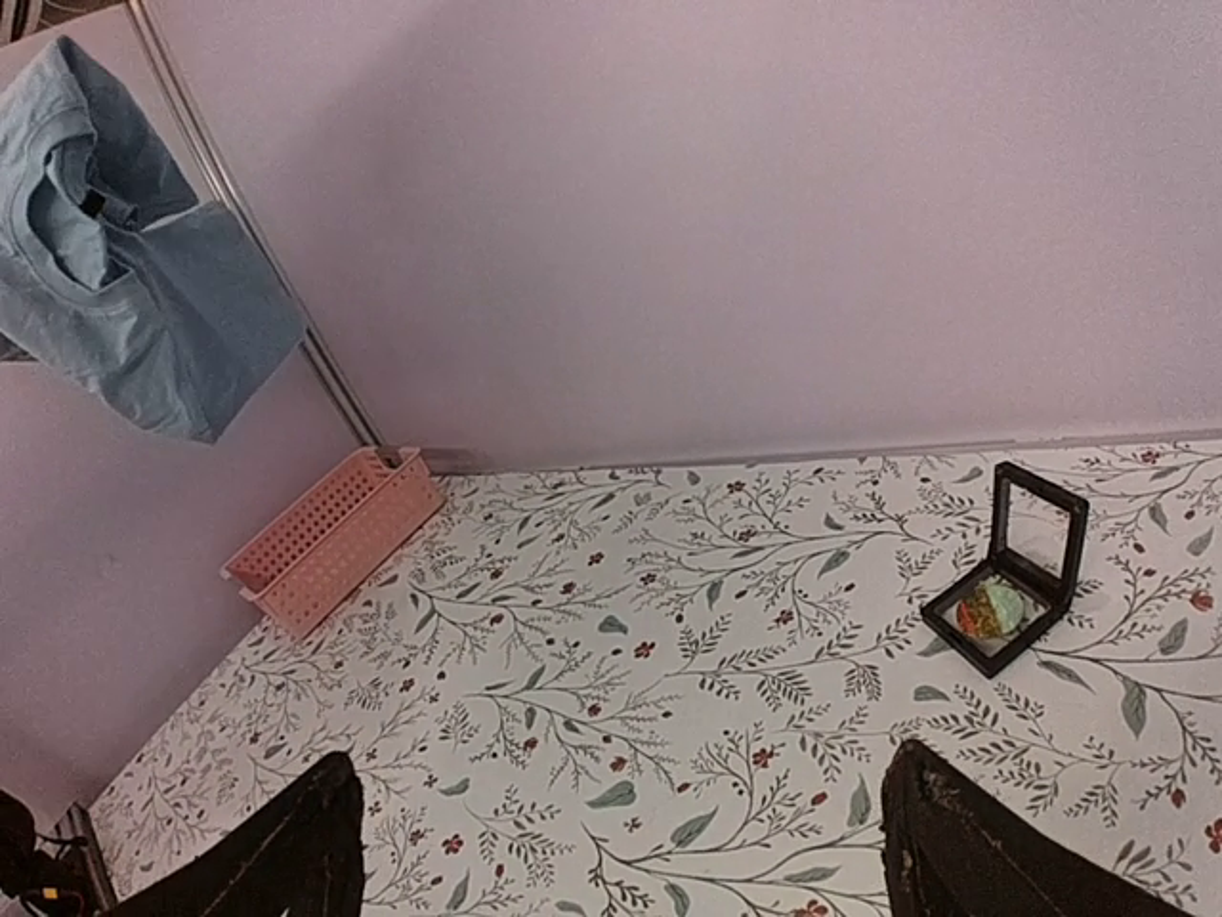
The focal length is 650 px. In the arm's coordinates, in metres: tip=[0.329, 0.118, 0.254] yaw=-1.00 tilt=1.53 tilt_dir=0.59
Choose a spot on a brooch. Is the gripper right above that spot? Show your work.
Brooch: pixel (991, 610)
Where the gripper would land: below the picture
Offset right in the picture ~ 0.143 m
Offset up in the picture ~ 0.199 m
Picture right, in the arm's axes = (cos(yaw), sin(yaw)) = (cos(-1.00), sin(-1.00)) = (0.540, -0.841)
Picture up, in the arm's axes = (-sin(yaw), cos(yaw)) = (0.841, 0.540)
Move = offset right * picture right + offset up * picture up = 0.143 * (0.540, -0.841) + 0.199 * (0.841, 0.540) = (0.245, -0.013) m
Target = tip + move = (0.329, 0.118) + (0.245, -0.013) = (0.574, 0.105) m
Distance to move = sqrt(0.245**2 + (-0.013)**2) = 0.245 m
Lined up (within 0.02 m)? 0.245 >= 0.02, so no
